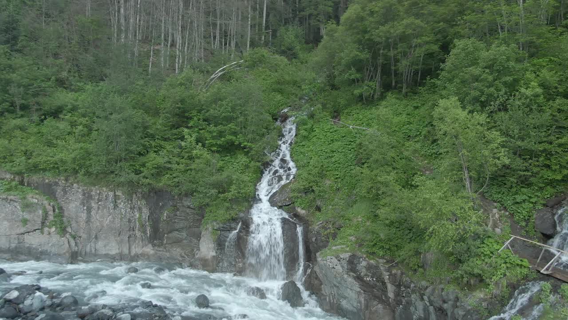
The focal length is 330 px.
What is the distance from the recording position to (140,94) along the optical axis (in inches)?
824

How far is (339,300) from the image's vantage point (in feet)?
41.0

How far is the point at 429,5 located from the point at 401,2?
5.32 ft

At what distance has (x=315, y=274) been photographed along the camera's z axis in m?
13.7

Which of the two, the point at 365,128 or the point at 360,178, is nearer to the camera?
the point at 360,178

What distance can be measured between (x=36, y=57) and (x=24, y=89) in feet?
16.2

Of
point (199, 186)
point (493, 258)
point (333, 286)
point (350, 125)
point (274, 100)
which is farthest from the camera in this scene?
point (274, 100)

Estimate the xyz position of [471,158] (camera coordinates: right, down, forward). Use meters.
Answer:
(6.11, -0.05, 10.77)

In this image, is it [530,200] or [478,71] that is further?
[478,71]

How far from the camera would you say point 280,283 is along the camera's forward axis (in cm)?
1420

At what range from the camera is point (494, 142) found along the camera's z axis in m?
10.7

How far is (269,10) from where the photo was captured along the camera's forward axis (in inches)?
1479

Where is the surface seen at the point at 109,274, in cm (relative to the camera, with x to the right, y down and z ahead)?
(-756, 493, 1435)

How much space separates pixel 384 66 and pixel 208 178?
13086mm

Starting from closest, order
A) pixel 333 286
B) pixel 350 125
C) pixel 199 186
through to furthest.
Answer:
1. pixel 333 286
2. pixel 199 186
3. pixel 350 125

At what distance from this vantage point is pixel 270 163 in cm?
1883

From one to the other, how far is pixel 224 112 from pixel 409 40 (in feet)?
36.3

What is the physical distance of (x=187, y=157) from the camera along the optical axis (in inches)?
676

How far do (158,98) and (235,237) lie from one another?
34.0 feet

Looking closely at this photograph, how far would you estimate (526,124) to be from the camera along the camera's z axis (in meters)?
11.4

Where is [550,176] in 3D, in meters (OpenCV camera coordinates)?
(8.59, 0.52, 10.66)

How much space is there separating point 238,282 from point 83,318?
5.77 meters
